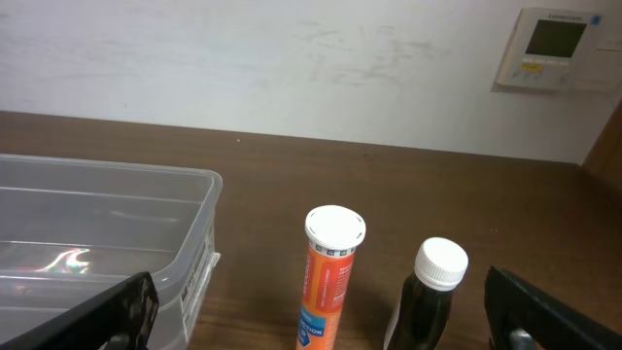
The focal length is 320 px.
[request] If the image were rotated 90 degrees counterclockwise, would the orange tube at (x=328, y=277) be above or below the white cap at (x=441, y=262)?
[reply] below
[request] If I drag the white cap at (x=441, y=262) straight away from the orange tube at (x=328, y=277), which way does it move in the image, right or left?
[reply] right
